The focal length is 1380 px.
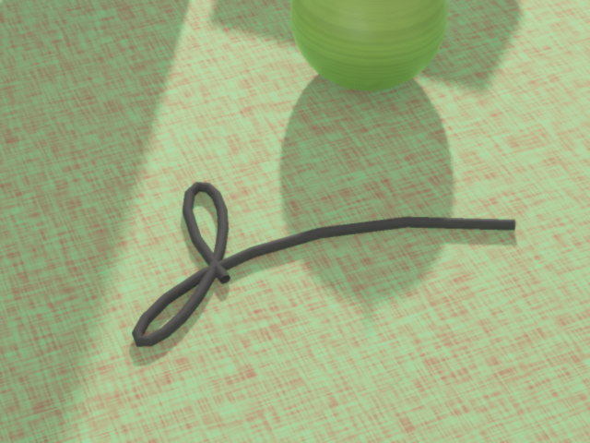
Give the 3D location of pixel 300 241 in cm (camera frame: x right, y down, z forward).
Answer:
(0.2, 0.8, 56.4)

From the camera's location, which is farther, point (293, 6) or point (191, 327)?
point (293, 6)

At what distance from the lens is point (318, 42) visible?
60.9 centimetres

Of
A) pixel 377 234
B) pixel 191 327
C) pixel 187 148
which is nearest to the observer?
pixel 191 327

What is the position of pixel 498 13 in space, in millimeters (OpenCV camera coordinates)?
(102, -104, 691)

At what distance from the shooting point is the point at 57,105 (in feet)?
2.069

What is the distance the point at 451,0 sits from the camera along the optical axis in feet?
2.294

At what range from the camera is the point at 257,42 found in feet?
2.196

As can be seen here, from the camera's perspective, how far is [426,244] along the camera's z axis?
568 mm

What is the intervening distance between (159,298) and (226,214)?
0.055 m

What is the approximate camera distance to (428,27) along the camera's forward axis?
607 millimetres

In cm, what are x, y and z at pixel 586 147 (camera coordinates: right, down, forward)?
(13.0, -3.3, 61.6)

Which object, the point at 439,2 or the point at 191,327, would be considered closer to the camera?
the point at 191,327

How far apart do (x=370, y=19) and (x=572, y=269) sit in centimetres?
13.9

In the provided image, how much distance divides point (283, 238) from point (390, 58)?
0.331 feet

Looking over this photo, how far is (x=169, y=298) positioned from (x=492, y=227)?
0.139 m

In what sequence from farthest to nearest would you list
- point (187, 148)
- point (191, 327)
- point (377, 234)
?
point (187, 148) → point (377, 234) → point (191, 327)

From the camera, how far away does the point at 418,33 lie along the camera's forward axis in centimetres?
60.5

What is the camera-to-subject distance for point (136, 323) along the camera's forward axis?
1.731 feet

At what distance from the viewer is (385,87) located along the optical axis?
62.4 centimetres

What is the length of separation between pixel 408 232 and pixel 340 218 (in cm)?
2.9

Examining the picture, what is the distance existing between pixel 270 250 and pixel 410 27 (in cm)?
12.1
